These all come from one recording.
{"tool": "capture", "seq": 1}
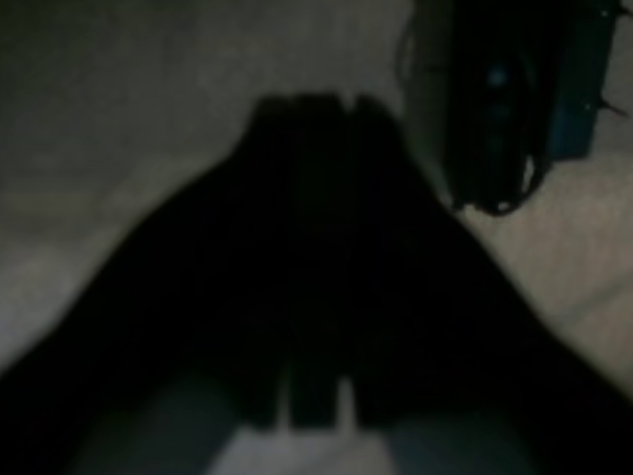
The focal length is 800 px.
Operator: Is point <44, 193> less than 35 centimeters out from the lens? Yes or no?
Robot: No.
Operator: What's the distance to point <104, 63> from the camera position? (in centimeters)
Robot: 61.2 centimeters.
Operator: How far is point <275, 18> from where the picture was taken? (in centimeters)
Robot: 58.6 centimeters.
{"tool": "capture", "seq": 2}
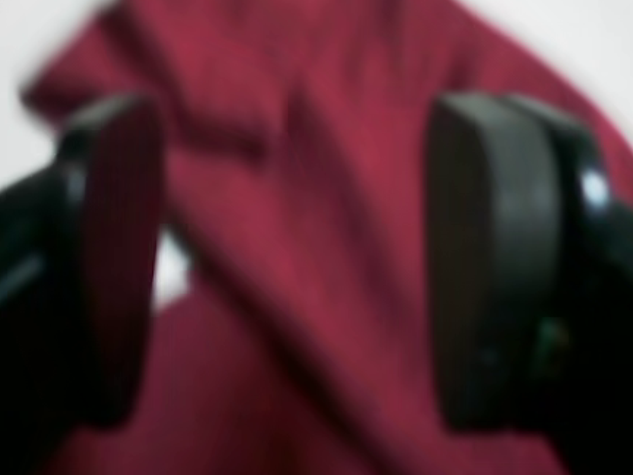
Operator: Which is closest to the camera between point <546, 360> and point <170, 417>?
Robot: Point <546, 360>.
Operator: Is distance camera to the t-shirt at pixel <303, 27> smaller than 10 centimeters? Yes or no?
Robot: No.
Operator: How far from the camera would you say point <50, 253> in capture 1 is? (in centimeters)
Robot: 73.4 centimeters.
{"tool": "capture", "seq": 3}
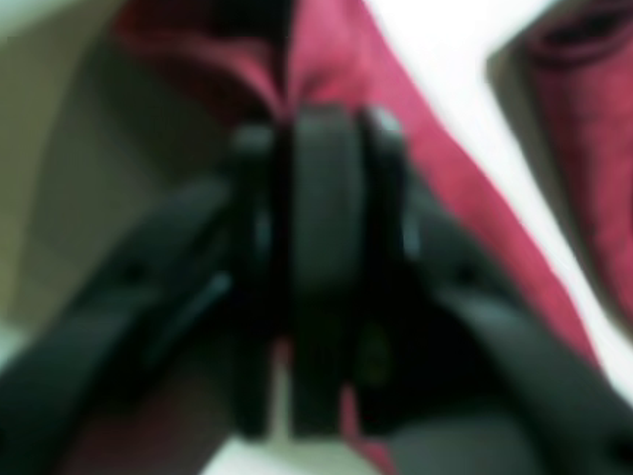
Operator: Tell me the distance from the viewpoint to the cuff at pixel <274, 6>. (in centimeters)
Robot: 13.2 centimeters.
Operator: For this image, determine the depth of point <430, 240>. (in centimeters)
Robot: 9.3 centimeters.
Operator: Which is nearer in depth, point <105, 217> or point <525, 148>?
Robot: Point <105, 217>.
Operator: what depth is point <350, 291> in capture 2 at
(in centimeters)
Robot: 18.8 centimeters.
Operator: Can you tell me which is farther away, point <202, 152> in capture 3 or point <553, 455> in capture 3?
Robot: Point <202, 152> in capture 3.
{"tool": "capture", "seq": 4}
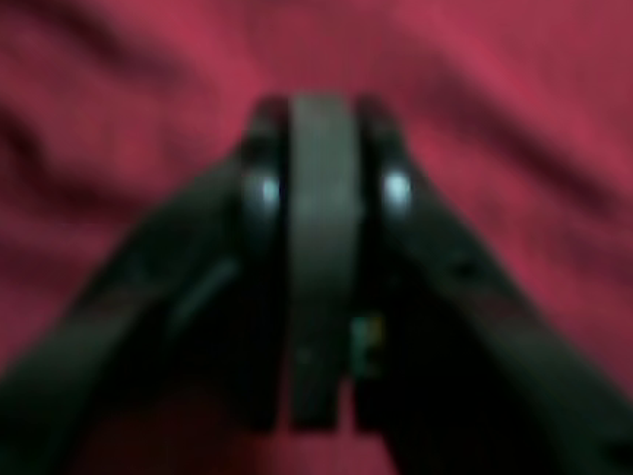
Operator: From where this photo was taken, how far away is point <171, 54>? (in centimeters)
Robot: 18.2 centimeters.
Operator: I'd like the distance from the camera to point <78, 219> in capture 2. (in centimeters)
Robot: 8.8 centimeters.
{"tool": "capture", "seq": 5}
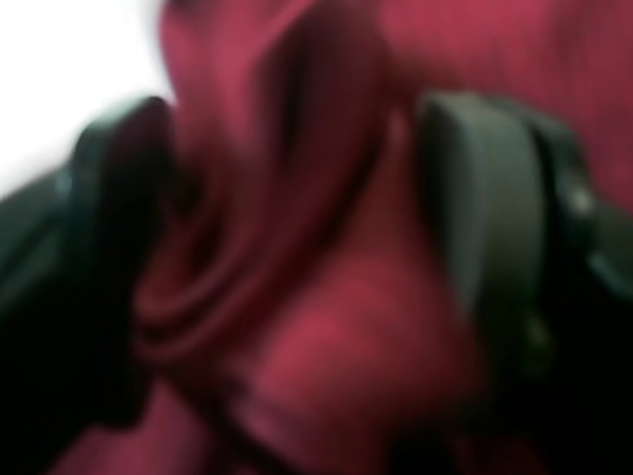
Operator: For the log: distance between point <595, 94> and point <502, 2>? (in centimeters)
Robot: 3.2 centimeters.
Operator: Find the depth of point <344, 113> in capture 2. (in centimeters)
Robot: 20.6 centimeters.
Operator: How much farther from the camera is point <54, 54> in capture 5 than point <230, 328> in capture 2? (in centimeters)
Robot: 5.0 centimeters.
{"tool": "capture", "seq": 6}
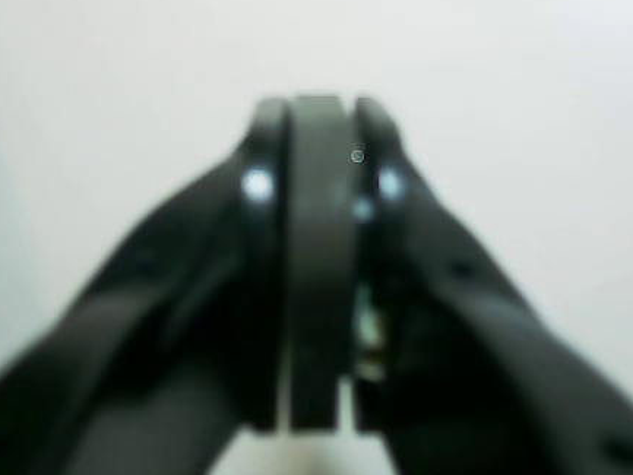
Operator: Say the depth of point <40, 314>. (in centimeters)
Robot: 22.3 centimeters.
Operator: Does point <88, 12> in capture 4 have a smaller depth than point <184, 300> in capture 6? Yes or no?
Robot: No.
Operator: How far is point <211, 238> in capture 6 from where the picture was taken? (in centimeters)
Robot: 9.2 centimeters.
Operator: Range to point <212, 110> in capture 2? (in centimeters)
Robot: 20.0 centimeters.
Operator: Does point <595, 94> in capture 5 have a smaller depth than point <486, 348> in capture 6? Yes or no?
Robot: No.
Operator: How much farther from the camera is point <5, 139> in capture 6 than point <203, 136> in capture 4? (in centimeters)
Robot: 5.3 centimeters.
